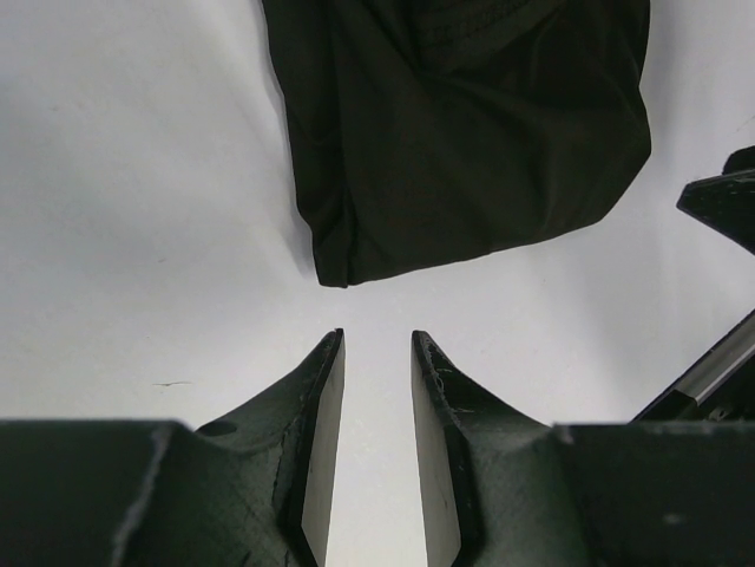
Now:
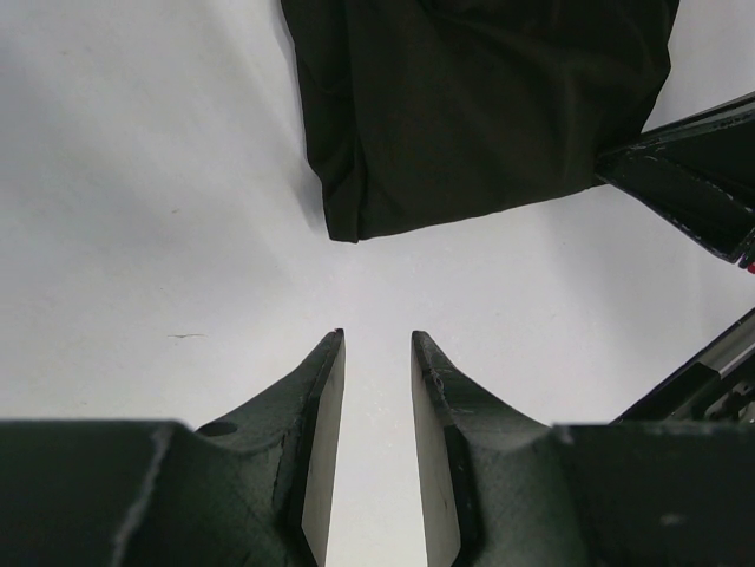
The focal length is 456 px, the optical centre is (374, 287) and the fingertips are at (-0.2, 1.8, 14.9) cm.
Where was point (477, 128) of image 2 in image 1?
[462, 178]
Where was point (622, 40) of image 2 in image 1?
[598, 97]
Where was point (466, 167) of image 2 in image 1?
[452, 215]
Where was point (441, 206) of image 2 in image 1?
[429, 251]
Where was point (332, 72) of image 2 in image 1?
[321, 125]
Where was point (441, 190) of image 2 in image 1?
[428, 237]
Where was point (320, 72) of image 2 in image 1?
[310, 124]
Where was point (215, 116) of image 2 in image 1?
[205, 167]
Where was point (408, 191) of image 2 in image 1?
[397, 238]
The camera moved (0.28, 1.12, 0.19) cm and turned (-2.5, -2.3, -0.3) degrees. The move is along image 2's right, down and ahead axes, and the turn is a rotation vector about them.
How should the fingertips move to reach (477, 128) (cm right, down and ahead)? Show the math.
Same point in image 1: (462, 178)
Lens distortion: small
Without the rotation = (462, 178) rotated by (2.5, 2.3, 0.3) degrees = (483, 156)
Parallax in y = 156 - 128 = 28 px
Pixels from centre = 156 - 287 = -131 px
Depth = (focal length × move down - pixels from centre × move ahead) / parallax = (456 × 1.12 - (-131) × 0.19) / 28 = (510.72 - (-24.89)) / 28 = 535.61 / 28 = 19.1 cm
Right of the camera ≈ 4.4 cm
Down from the camera ≈ -6.8 cm
From the fingertips = (right, down, depth) - fingertips = (4.4, -6.8, 19.1) - (-0.2, 1.8, 14.9) = (4.6, -8.6, 4.2) cm
Would closing now pinch that exact spot? no
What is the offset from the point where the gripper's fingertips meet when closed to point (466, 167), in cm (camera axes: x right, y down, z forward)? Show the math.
Same point in image 1: (452, 215)
Lens distortion: small
Without the rotation = (452, 215) rotated by (2.5, 2.3, 0.3) degrees = (472, 194)
Parallax in y = 194 - 167 = 27 px
Pixels from centre = 194 - 287 = -93 px
Depth = (focal length × move down - pixels from centre × move ahead) / parallax = (456 × 1.12 - (-93) × 0.19) / 27 = (510.72 - (-17.67)) / 27 = 528.39 / 27 = 19.6 cm
Right of the camera = (x - centre x) × depth / focal length = (466 - 374) × 19.6 / 456 = 4.0 cm
Down from the camera = (y - centre y) × depth / focal length = (167 - 287) × 19.6 / 456 = -5.2 cm
From the fingertips = (right, down, depth) - fingertips = (4.0, -5.2, 19.6) - (-0.2, 1.8, 14.9) = (4.2, -7.0, 4.7) cm
Would closing now pinch that exact spot? no
